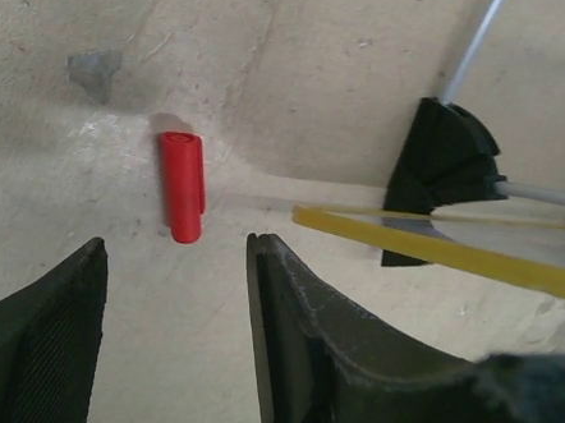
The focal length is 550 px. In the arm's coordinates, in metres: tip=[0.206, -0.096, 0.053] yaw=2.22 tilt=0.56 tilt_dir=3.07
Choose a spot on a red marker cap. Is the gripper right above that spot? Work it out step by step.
Red marker cap: at (182, 146)
Spot straight below the gripper: (140, 171)
Error right in the picture ≈ 0.011 m
Error up in the picture ≈ 0.012 m
Picture right, in the arm's axes = (cos(yaw), sin(yaw)) = (cos(2.22), sin(2.22)) = (-0.605, 0.797)
Picture up, in the arm's axes = (-sin(yaw), cos(yaw)) = (-0.797, -0.605)
Move = error right · picture right + error up · picture up = 0.011 · (-0.605, 0.797) + 0.012 · (-0.797, -0.605) = (-0.016, 0.002) m
Target = tip + move = (0.206, -0.096) + (-0.016, 0.002) = (0.190, -0.094) m
Length of the move = √((-0.016)² + 0.002²) = 0.016 m
Lined up (within 0.02 m)? 0.016 < 0.02, so yes
